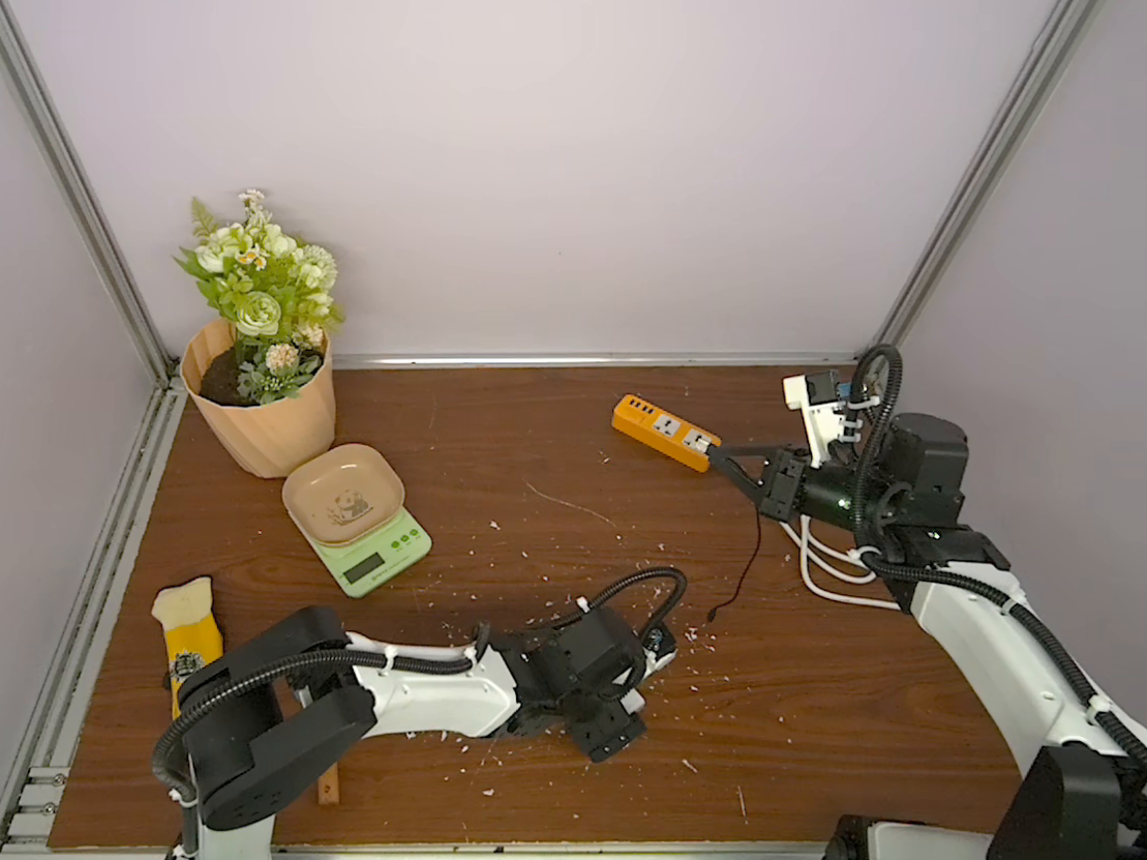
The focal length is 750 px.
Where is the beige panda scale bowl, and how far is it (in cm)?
(343, 492), 102.9 cm
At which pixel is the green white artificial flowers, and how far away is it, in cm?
(276, 293), 94.0 cm
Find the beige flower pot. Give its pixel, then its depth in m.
(296, 435), 0.992 m
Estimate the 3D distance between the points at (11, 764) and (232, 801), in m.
0.62
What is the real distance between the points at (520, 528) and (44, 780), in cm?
64.2
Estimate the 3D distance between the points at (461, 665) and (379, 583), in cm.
40.7
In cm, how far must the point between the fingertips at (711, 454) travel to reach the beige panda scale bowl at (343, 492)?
49.4
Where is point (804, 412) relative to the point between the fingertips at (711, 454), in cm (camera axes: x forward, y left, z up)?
-7.3, -6.6, 4.3
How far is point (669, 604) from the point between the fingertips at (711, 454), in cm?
16.8
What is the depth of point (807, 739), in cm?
85.7
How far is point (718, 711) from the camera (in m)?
0.87
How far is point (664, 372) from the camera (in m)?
1.25
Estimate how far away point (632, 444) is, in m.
1.13
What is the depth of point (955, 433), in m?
0.64
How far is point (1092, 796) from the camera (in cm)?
40.7
